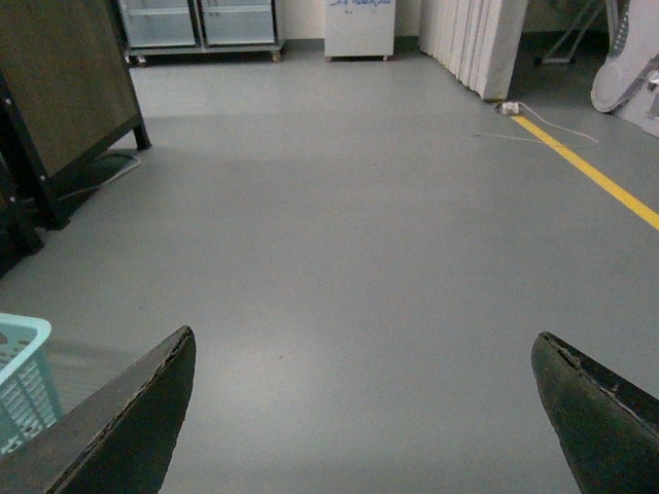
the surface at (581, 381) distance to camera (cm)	8.2
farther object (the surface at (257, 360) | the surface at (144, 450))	surface at (257, 360)
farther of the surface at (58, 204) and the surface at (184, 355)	surface at (58, 204)
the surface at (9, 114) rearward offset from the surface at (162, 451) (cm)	91.5
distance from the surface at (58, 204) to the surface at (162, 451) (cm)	132.0
